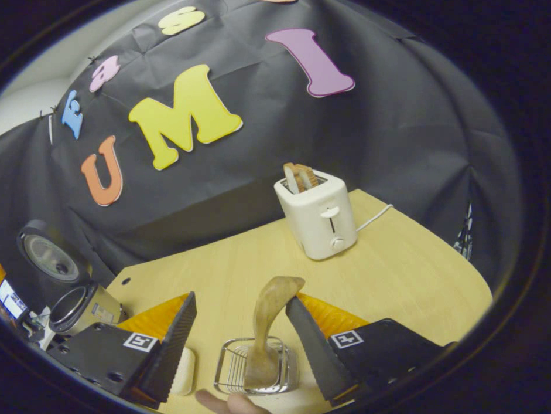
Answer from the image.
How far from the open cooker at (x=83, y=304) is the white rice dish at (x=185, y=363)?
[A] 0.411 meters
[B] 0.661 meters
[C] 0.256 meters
[C] 0.256 meters
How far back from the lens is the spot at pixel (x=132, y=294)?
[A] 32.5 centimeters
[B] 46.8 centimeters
[B] 46.8 centimeters
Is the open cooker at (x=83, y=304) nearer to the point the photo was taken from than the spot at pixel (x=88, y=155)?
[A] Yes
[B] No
[A] Yes
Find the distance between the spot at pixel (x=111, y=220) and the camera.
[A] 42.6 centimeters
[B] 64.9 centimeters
[B] 64.9 centimeters
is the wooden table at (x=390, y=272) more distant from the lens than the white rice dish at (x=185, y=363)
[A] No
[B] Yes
[B] Yes
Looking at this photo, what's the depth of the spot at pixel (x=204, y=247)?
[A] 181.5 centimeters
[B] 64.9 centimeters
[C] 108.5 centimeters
[B] 64.9 centimeters
